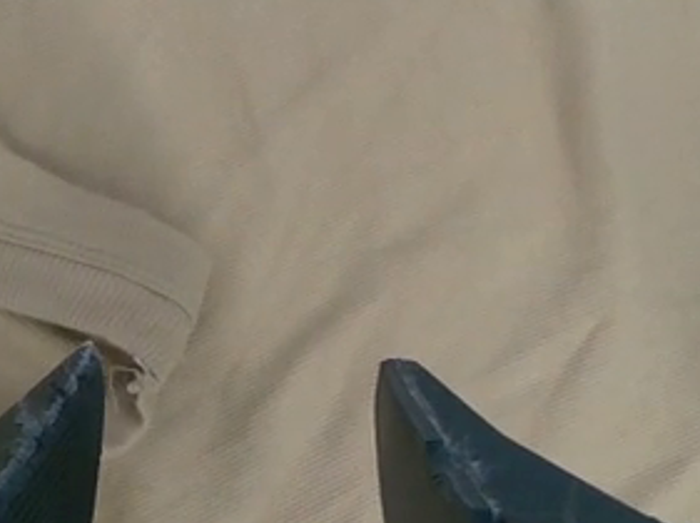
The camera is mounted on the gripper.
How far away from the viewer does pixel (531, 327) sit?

29.8 centimeters.

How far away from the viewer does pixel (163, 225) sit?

26.8 centimeters.

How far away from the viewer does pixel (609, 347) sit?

30.4 centimeters.

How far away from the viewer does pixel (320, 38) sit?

28.2 centimeters.

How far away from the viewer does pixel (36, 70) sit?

26.2 centimeters.

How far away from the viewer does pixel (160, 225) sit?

26.7 centimeters.

